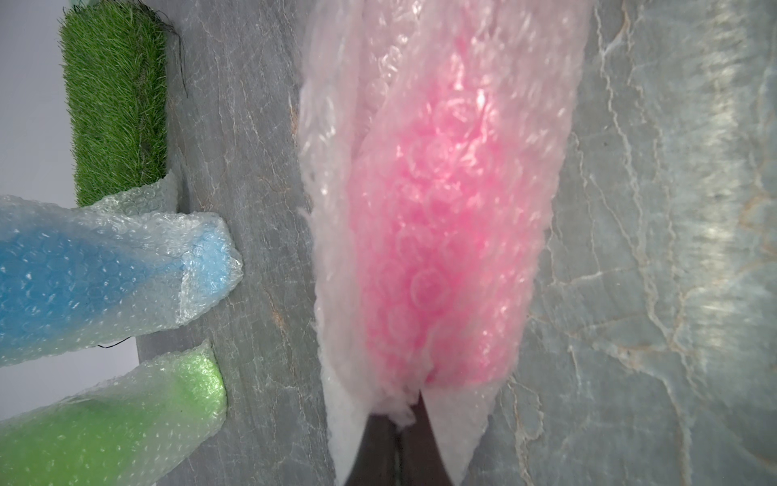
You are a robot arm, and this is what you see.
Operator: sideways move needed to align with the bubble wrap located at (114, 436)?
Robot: 0.228 m to the left
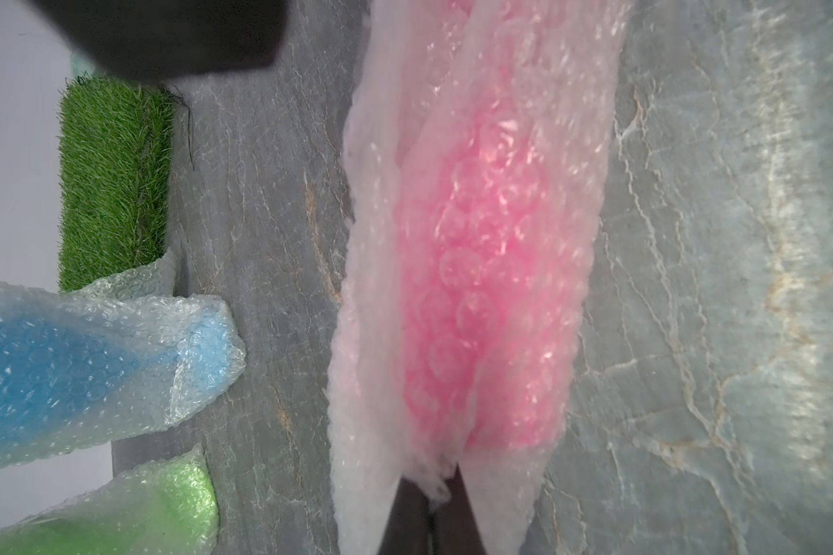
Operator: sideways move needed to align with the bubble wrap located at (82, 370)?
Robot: 0.223 m to the left
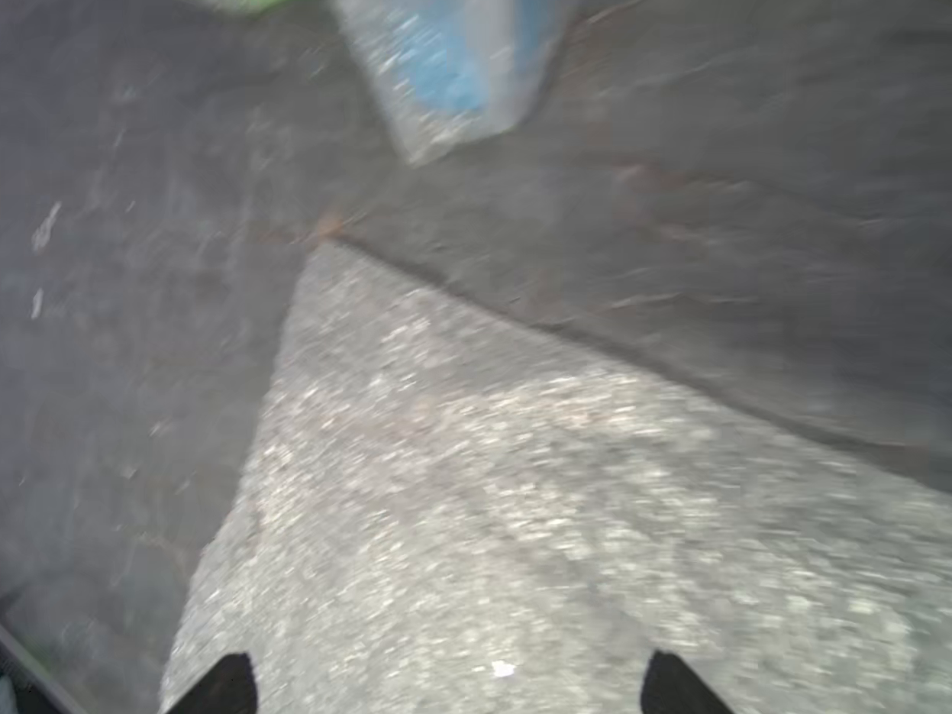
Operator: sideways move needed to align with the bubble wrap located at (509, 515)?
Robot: 0.029 m to the right
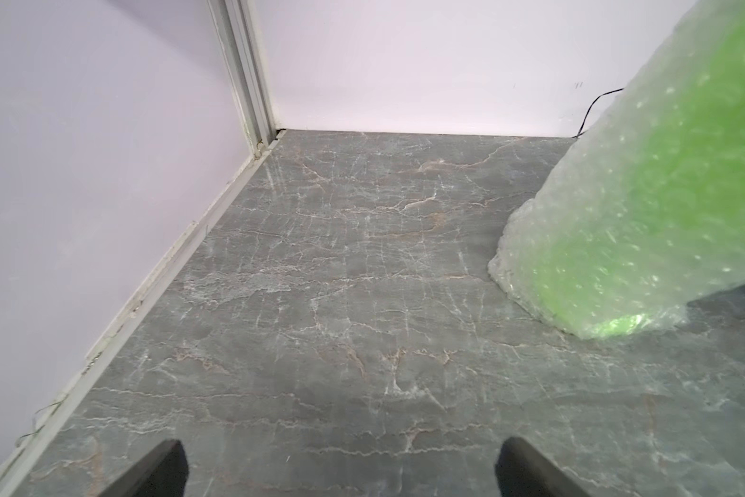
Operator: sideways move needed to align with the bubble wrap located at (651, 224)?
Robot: 0.127 m to the right
